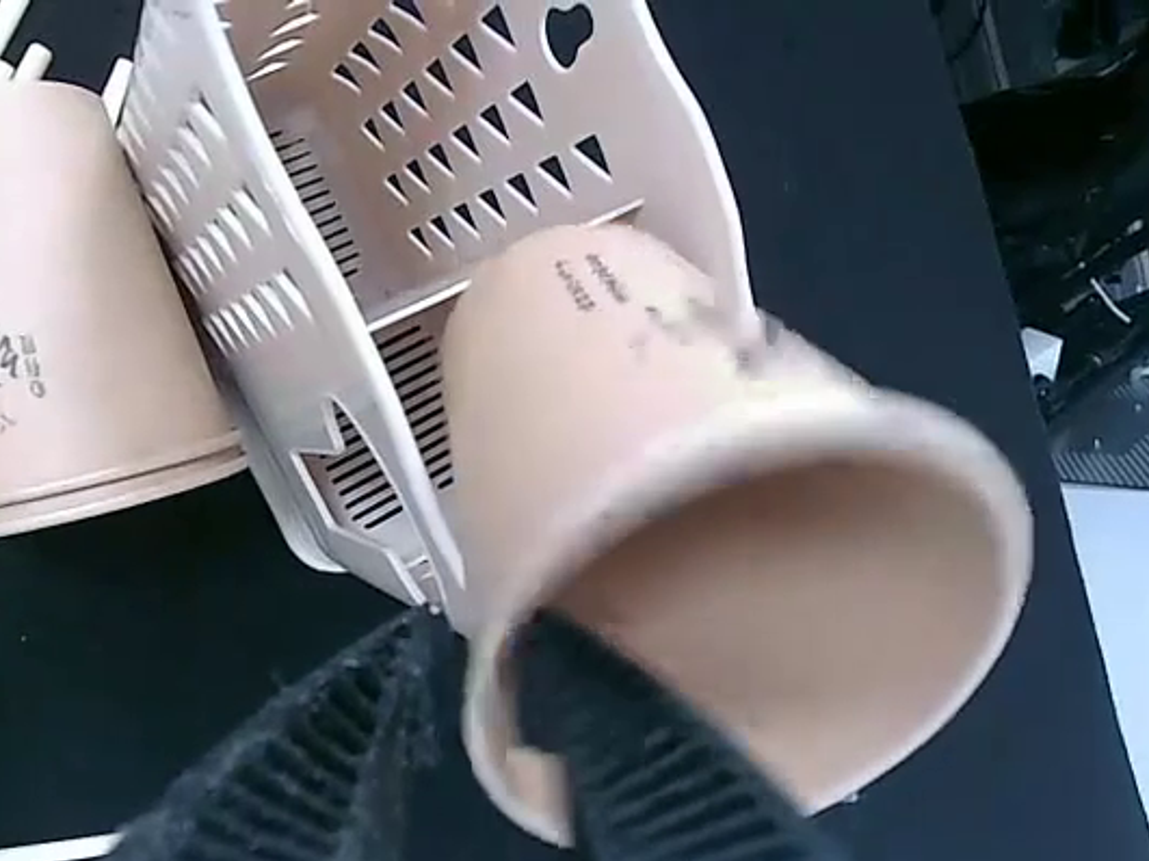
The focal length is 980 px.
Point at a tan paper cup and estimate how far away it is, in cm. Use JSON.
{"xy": [61, 383], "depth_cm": 21.3}
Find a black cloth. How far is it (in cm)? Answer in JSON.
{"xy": [1009, 831], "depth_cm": 47.8}
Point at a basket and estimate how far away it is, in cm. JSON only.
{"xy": [336, 152], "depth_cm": 29.0}
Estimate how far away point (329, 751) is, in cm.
10.4
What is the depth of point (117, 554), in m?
0.28
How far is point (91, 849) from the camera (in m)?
0.29
